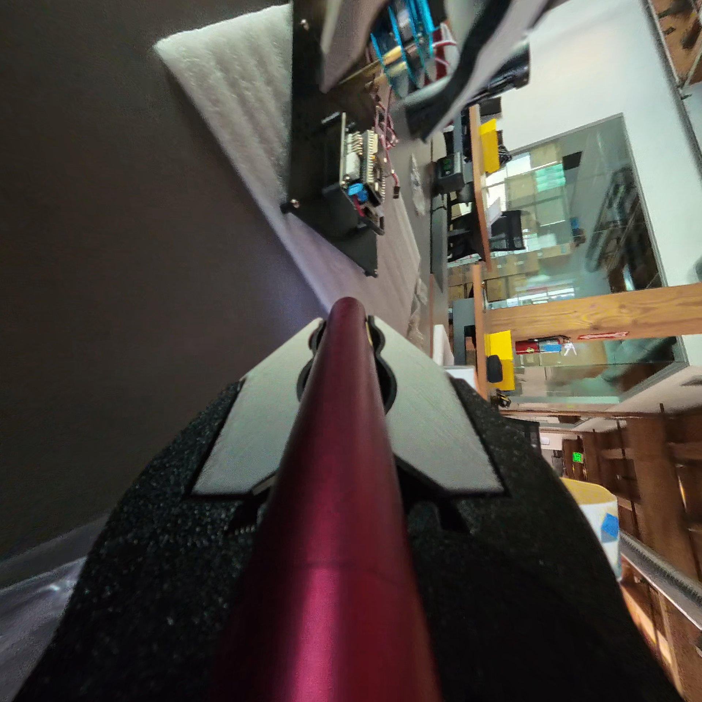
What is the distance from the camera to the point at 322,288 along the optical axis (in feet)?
0.737

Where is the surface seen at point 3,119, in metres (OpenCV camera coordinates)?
(-0.102, -0.068, 0.086)

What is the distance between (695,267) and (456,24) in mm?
4523

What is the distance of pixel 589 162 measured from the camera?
4.198 metres

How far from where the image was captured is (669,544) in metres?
4.956

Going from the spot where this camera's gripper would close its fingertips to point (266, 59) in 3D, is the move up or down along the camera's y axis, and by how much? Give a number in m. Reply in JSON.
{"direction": "up", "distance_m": 0.168}

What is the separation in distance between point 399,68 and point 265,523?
319 mm

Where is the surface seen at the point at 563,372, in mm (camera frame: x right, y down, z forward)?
(2771, 284, 3845)

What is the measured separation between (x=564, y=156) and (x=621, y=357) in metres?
3.130

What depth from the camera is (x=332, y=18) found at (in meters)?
0.129

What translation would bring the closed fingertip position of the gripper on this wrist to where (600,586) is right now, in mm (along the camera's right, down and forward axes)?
(42, 54, -103)

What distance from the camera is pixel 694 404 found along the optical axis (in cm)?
470.9

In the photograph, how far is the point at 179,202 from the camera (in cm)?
13.2

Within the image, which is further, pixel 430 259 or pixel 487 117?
pixel 487 117

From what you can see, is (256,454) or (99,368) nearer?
(256,454)

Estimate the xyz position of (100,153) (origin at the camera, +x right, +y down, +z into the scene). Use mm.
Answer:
(-91, -72, 107)

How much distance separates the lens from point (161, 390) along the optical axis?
119 millimetres

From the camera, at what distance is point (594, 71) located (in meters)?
4.394

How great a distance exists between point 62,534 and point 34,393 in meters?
0.044

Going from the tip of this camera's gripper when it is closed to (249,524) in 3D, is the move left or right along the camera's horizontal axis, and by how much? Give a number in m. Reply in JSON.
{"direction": "left", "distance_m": 0.021}

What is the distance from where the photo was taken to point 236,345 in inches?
6.04

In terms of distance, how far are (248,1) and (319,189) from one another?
0.357 feet

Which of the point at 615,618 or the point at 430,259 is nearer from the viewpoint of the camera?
the point at 615,618

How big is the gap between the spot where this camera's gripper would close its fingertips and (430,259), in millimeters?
502

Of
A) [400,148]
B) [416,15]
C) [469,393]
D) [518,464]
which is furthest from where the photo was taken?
[400,148]

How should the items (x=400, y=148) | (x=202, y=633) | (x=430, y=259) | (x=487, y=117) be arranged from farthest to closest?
(x=487, y=117)
(x=430, y=259)
(x=400, y=148)
(x=202, y=633)

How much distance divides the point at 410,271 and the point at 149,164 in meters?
0.354
